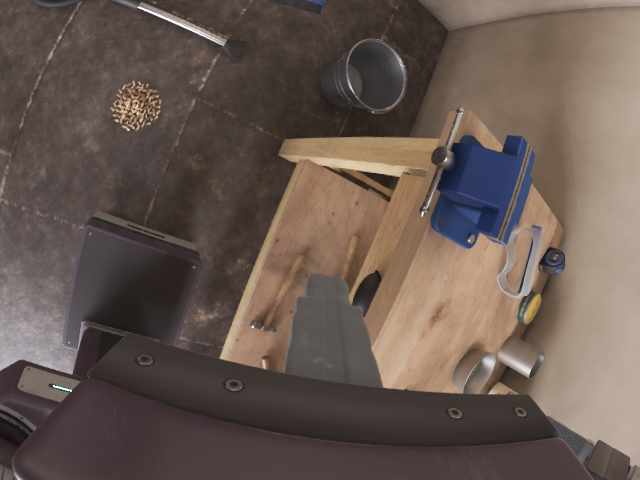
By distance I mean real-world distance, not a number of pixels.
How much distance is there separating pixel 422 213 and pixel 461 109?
157 mm

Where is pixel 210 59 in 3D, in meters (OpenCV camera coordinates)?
(-0.398, -0.656, 1.023)

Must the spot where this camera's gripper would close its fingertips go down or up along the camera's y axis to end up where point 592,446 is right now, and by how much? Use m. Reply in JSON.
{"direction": "down", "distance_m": 0.187}

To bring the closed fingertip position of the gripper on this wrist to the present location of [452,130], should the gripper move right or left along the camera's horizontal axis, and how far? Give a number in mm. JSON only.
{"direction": "right", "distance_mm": 176}

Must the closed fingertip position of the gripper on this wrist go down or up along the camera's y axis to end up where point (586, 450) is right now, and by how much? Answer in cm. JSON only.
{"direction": "down", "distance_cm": 19.2}

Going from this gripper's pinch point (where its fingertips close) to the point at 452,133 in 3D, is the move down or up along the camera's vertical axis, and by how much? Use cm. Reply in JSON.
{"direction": "up", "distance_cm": 17.3}

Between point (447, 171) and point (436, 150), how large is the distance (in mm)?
31

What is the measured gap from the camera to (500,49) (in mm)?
1164

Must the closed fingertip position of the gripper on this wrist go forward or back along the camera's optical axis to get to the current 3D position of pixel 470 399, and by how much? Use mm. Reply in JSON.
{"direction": "back", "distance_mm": 113}

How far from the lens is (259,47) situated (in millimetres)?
1091

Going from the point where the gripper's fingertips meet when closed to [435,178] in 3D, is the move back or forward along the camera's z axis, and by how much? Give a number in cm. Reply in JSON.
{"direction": "forward", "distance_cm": 22.0}

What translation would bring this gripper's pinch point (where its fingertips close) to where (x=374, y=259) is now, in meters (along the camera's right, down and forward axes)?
(0.106, 0.008, 0.464)

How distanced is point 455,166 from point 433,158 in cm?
3.1

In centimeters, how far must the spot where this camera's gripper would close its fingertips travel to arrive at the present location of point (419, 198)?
38.7

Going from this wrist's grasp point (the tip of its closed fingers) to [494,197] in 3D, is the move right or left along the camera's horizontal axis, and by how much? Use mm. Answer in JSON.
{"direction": "right", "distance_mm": 216}

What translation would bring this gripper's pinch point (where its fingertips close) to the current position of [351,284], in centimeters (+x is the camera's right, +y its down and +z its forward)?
(12.1, 14.3, 109.0)

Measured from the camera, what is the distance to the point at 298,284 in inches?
45.58

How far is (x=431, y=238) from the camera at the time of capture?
1.636 ft

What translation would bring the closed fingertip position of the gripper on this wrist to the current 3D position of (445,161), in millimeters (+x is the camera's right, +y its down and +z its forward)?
(158, -131, 207)

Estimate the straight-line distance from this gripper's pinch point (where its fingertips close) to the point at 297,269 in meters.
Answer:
0.933
